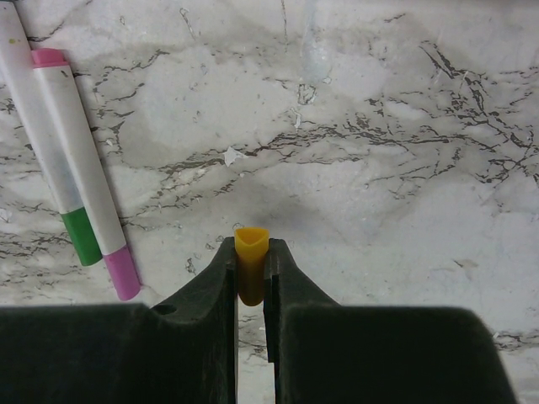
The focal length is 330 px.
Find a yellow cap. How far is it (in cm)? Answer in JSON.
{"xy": [251, 240], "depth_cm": 13.0}
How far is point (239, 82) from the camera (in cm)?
14.0
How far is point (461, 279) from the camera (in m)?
0.182
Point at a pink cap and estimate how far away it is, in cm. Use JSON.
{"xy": [119, 263], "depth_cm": 16.7}
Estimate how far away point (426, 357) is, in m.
0.031
